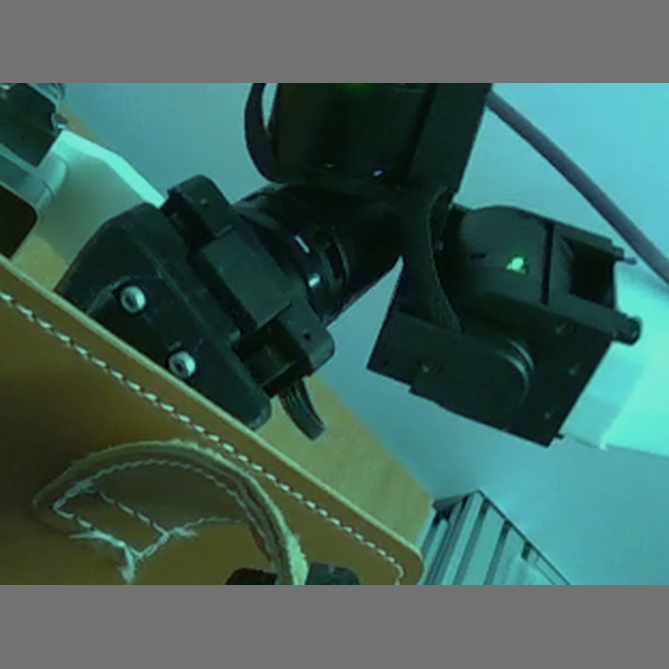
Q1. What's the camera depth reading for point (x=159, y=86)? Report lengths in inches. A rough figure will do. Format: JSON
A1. {"estimate_in": 29}

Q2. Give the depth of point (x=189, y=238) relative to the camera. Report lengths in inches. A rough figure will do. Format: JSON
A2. {"estimate_in": 9}

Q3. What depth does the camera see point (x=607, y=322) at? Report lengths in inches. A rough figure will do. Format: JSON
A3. {"estimate_in": 11}

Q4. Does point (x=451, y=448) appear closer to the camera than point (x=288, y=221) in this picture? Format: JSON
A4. {"estimate": false}

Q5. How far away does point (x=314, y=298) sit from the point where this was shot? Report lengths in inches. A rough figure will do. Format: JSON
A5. {"estimate_in": 11}

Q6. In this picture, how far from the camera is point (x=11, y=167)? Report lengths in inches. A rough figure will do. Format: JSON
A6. {"estimate_in": 10}

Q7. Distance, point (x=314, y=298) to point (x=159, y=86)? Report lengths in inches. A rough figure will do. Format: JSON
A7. {"estimate_in": 21}

